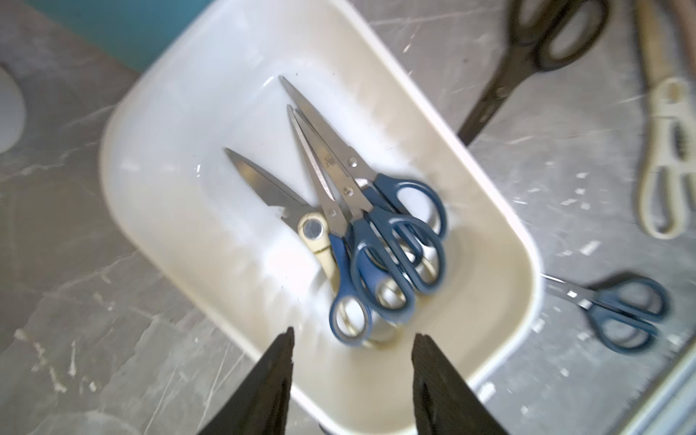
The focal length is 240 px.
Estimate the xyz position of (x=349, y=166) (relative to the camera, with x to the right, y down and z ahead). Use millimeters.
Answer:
(0, -33, 190)

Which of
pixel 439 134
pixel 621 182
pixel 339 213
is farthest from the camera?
pixel 621 182

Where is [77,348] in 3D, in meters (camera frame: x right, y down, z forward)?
(-0.224, 0.106, 0.200)

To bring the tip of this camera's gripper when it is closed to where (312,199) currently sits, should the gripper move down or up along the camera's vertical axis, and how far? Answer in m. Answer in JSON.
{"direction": "up", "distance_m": 0.059}

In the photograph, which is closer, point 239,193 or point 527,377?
point 239,193

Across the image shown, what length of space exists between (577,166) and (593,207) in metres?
0.038

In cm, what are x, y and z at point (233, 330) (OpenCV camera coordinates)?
(-6.7, 6.4, 14.0)

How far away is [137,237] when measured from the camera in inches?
5.10

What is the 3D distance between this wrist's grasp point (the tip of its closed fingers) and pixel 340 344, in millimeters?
129

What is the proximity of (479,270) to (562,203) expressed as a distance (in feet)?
0.325

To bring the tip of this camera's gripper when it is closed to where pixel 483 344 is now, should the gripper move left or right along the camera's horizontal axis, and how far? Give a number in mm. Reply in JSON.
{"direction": "right", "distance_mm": 86}

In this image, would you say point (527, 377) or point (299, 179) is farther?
point (527, 377)

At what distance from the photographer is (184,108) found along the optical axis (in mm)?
148

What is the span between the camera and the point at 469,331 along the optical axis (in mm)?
169

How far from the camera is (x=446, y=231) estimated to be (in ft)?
0.630

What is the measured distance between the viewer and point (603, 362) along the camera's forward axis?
22.8 centimetres

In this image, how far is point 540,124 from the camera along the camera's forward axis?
197 mm

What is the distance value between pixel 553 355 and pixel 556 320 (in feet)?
0.105

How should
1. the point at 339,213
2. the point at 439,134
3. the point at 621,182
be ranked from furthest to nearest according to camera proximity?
the point at 621,182
the point at 339,213
the point at 439,134

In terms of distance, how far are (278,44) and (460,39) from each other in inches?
5.36

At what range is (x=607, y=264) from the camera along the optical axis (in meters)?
0.215

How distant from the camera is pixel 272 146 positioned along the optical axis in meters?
0.188

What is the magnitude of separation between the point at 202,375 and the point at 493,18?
0.360 metres

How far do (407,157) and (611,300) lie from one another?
21.9 centimetres

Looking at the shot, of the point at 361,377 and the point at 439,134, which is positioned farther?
the point at 361,377

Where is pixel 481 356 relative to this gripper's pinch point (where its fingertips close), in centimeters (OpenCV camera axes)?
(8.3, 3.5, 5.8)

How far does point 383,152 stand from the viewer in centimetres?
19.1
